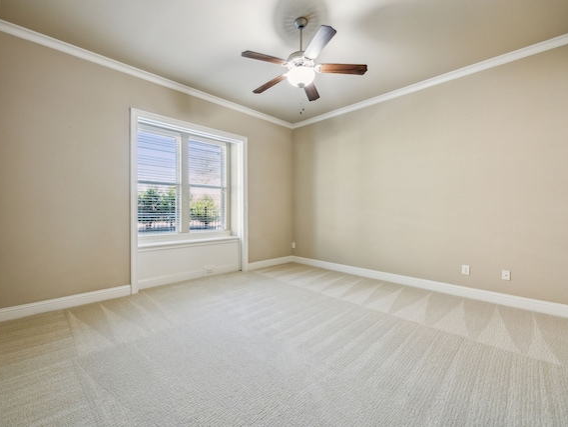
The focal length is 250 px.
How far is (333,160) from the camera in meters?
4.72

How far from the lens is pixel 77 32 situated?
2.49 meters

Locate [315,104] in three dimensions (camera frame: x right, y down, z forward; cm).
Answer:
(53, -185, 433)

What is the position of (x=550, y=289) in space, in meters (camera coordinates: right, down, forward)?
(2.85, 0.82, 2.85)

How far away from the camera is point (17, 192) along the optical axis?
2428mm

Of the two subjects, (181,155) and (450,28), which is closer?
(450,28)

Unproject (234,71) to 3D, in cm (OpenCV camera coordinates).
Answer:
(-66, -185, 328)

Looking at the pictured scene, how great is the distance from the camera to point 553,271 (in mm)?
2835

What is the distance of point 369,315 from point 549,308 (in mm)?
1931

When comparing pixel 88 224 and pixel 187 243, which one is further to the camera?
pixel 187 243

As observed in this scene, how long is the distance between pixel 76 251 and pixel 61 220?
0.38 meters

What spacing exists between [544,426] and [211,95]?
15.4ft

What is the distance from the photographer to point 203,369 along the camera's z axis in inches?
69.6

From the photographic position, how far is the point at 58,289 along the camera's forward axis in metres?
2.68

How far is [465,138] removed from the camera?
11.0 feet

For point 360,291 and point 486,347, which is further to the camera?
point 360,291

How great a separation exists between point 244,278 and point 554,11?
4.53 m

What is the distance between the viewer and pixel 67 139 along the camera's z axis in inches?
107

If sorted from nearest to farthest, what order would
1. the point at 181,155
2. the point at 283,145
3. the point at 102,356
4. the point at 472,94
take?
the point at 102,356 → the point at 472,94 → the point at 181,155 → the point at 283,145

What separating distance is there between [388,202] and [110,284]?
4074 mm

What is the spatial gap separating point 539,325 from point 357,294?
1.72m

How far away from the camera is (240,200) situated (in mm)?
4547

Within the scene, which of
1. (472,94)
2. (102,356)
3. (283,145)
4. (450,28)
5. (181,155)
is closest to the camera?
(102,356)
